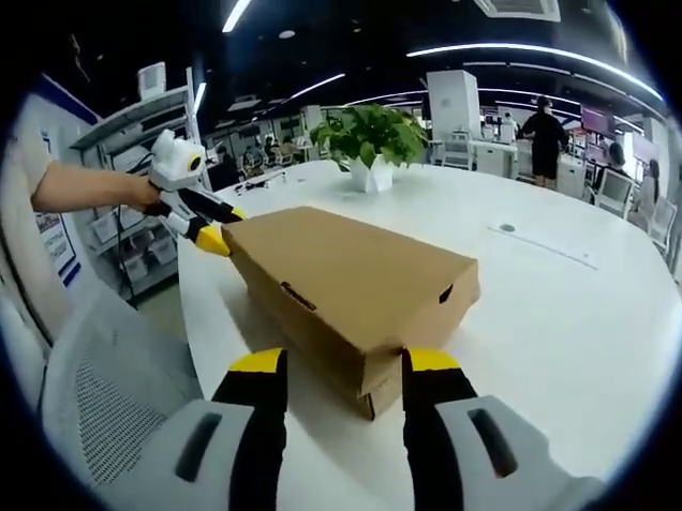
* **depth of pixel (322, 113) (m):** 6.03
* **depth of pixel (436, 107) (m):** 4.34
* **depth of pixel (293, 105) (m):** 5.76
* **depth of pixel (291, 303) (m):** 0.14
